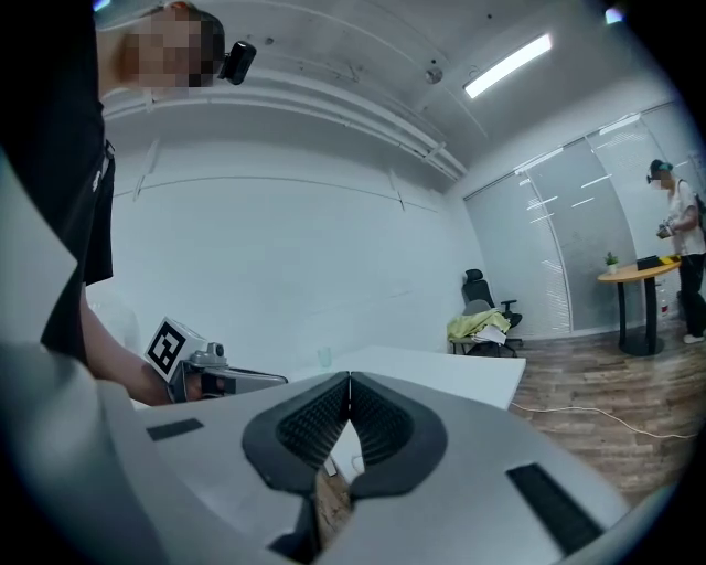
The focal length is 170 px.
In this image, the depth of the point at 440,167 is roughly 193 cm.
In terms of distance to the camera, between the point at 314,222 and the point at 475,332 the larger belongs to the point at 475,332.
A string stretched from the point at 249,275 to the point at 405,132 would measure 206 cm.
When the point at 359,417 and the point at 249,275 are compared by camera distance, the farther is the point at 249,275.
Relative to the camera, the point at 312,171 sits at a depth of 128 cm.
The point at 405,132 has a depth from the camera of 144 cm.
The straight-line distance between the point at 440,167 and the point at 359,417 is 278 cm.
The segment joining the point at 312,171 and the point at 314,222 has a length of 54 cm.
